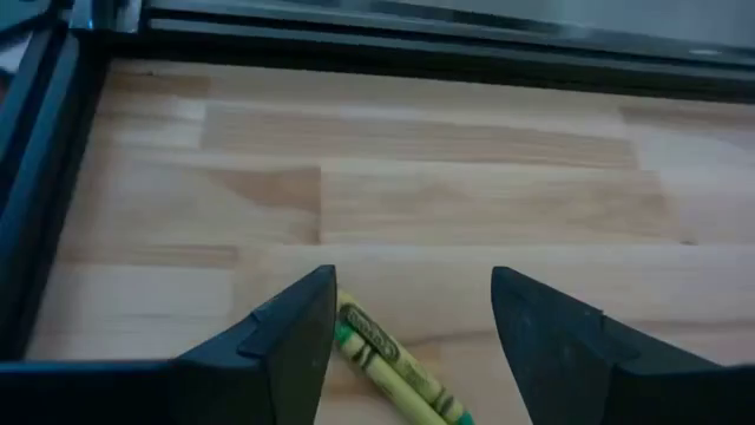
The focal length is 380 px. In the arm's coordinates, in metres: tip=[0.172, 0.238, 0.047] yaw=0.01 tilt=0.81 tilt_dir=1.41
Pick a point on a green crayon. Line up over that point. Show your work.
Green crayon: at (389, 359)
Spot straight below the gripper: (381, 319)
Error right in the picture ~ 0.003 m
Error up in the picture ~ -0.017 m
Picture right, in the arm's axes = (cos(yaw), sin(yaw)) = (cos(0.01), sin(0.01)) = (1.000, 0.010)
Picture up, in the arm's axes = (-sin(yaw), cos(yaw)) = (-0.010, 1.000)
Move = error right * picture right + error up * picture up = 0.003 * (1.000, 0.010) + (-0.017) * (-0.010, 1.000) = (0.003, -0.017) m
Goal = tip + move = (0.172, 0.238) + (0.003, -0.017) = (0.175, 0.221) m
Distance to move = sqrt(0.003**2 + (-0.017)**2) = 0.017 m
Already lined up (within 0.02 m)? 0.017 < 0.02, so yes
